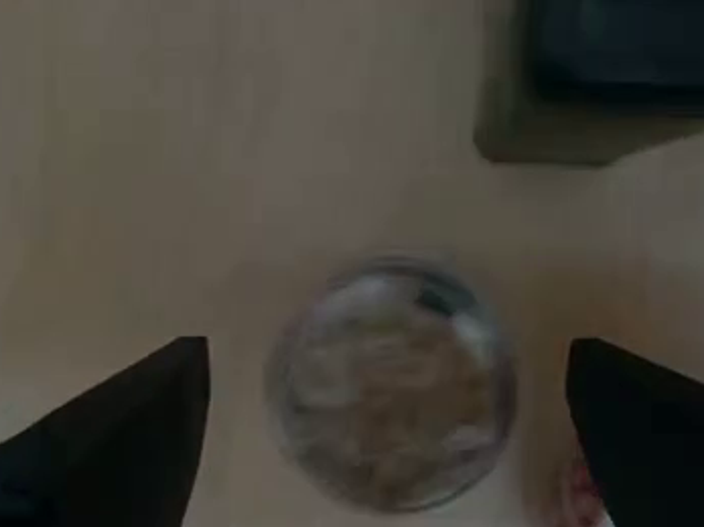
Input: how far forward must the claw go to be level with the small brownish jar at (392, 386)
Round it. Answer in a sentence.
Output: Counting only the direction the gripper points, the small brownish jar at (392, 386) is ahead of the jaw tips by 3 centimetres.
